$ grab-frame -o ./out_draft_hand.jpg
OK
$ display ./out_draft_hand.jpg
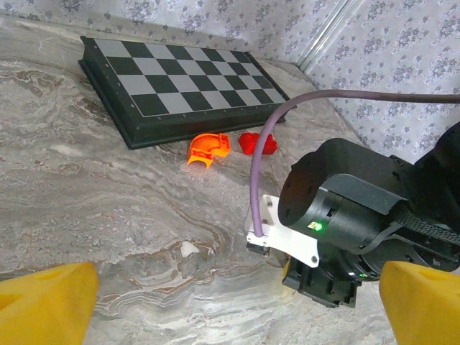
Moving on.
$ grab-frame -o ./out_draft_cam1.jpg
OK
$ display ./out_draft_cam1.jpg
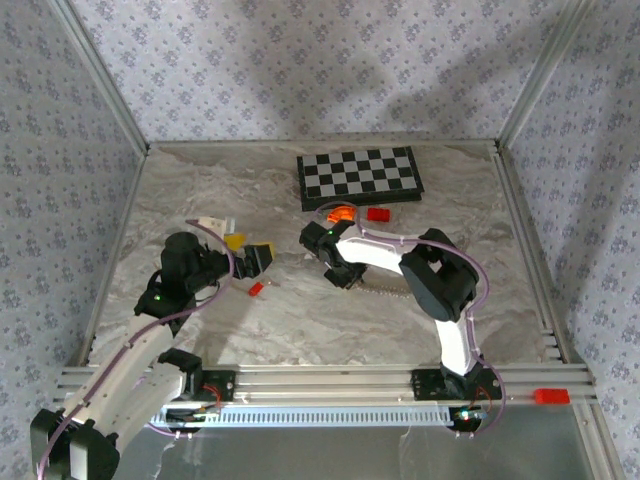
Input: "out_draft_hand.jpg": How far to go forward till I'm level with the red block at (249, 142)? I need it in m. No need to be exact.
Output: 0.37 metres
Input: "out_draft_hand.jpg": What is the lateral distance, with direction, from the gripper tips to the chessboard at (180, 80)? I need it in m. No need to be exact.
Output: 0.09 metres left
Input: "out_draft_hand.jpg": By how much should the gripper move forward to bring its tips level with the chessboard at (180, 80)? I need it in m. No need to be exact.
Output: 0.39 metres
